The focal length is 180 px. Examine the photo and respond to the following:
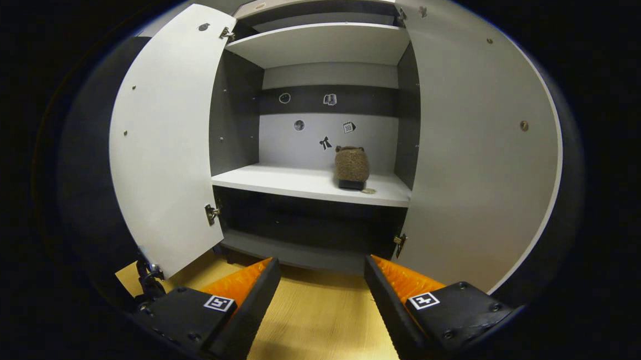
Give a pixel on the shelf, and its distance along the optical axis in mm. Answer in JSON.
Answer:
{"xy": [285, 181], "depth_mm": 399}

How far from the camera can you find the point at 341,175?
0.345m

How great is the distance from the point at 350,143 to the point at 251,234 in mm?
445

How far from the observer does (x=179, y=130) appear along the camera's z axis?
0.884 feet

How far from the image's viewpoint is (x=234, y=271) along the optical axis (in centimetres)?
43.2

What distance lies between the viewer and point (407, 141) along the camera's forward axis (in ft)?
1.357

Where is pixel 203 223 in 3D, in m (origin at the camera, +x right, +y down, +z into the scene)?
(-0.292, 0.122, 0.357)

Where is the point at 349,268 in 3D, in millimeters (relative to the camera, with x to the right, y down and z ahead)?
(66, 229, 353)

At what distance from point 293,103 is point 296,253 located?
0.536 metres

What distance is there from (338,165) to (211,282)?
20.59 inches

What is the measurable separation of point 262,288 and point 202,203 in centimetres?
36.5

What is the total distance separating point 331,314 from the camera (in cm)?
30.6

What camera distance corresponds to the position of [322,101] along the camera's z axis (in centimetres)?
53.9

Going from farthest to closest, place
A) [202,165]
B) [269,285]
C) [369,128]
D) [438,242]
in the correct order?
[369,128] → [202,165] → [438,242] → [269,285]

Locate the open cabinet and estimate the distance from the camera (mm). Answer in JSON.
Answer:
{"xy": [319, 221], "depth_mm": 570}

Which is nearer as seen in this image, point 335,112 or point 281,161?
point 335,112

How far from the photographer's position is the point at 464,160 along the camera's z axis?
147 millimetres

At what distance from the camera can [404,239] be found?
0.283 meters

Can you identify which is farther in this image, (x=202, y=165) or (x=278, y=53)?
(x=278, y=53)

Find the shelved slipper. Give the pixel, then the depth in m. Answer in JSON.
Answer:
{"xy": [352, 165], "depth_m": 0.332}
